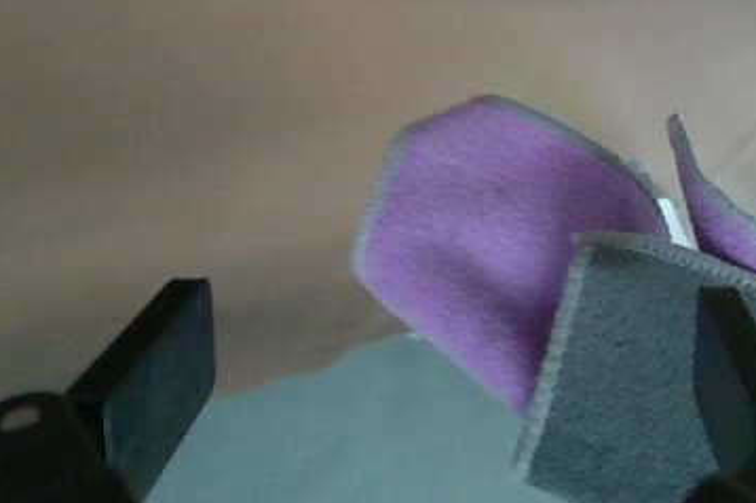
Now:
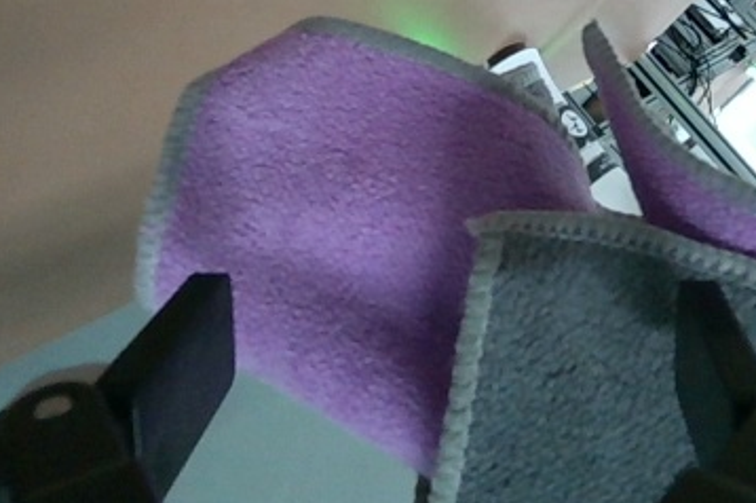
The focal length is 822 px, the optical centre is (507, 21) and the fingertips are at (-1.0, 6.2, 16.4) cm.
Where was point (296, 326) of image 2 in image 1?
[451, 294]
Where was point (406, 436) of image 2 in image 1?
[515, 381]
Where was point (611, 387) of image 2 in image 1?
[659, 359]
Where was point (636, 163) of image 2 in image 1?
[693, 211]
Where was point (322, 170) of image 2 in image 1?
[480, 194]
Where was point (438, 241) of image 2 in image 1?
[552, 255]
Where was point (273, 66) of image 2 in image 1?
[456, 122]
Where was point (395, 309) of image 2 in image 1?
[518, 299]
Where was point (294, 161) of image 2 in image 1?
[462, 186]
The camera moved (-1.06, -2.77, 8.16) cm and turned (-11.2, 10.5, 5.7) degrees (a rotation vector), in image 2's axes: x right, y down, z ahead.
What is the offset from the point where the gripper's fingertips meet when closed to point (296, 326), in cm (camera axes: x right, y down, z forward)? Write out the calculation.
Match in image 1: (451, 294)
Lens distortion: small
With the camera's turn undone = (451, 294) rotated by (11.2, -10.5, -5.7) degrees = (321, 141)
Disparity in y = 141 - 326 = -185 px
Pixels from centre = 141 - 21 = 120 px
Depth = (focal length * move down - pixels from centre * move ahead) / disparity = (822 * (-2.77) - 120 * 8.16) / (-185) = (-2276.94 - 979.2) / (-185) = -3256.14 / (-185) = 17.6 cm
Right of the camera = (x - centre x) * depth / focal length = (296 - 507) * 17.6 / 822 = -4.5 cm
Down from the camera = (y - centre y) * depth / focal length = (326 - 21) * 17.6 / 822 = 6.5 cm
Offset = (right, down, depth) - fingertips = (-4.5, 6.5, 17.6) - (-1.0, 6.2, 16.4) = (-3.5, 0.3, 1.2) cm
Would closing now pinch that exact spot? maybe
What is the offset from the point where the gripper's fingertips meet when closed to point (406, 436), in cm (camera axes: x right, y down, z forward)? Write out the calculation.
Match in image 1: (515, 381)
Lens distortion: small
With the camera's turn undone = (515, 381) rotated by (11.2, -10.5, -5.7) degrees = (393, 210)
Disparity in y = 210 - 436 = -226 px
Pixels from centre = 210 - 21 = 189 px
Depth = (focal length * move down - pixels from centre * move ahead) / disparity = (822 * (-2.77) - 189 * 8.16) / (-226) = (-2276.94 - 1542.24) / (-226) = -3819.18 / (-226) = 16.9 cm
Right of the camera = (x - centre x) * depth / focal length = (406 - 507) * 16.9 / 822 = -2.1 cm
Down from the camera = (y - centre y) * depth / focal length = (436 - 21) * 16.9 / 822 = 8.5 cm
Offset = (right, down, depth) - fingertips = (-2.1, 8.5, 16.9) - (-1.0, 6.2, 16.4) = (-1.1, 2.3, 0.5) cm
Would closing now pinch that exact spot? no
